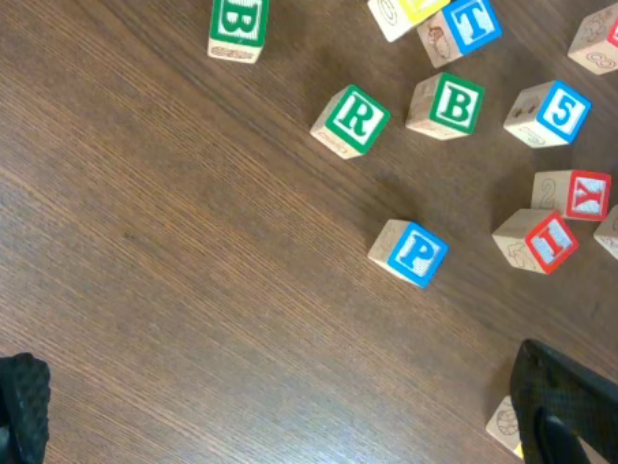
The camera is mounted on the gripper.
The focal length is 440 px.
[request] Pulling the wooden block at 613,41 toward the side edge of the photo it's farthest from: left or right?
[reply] left
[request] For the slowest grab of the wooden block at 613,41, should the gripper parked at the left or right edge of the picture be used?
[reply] left
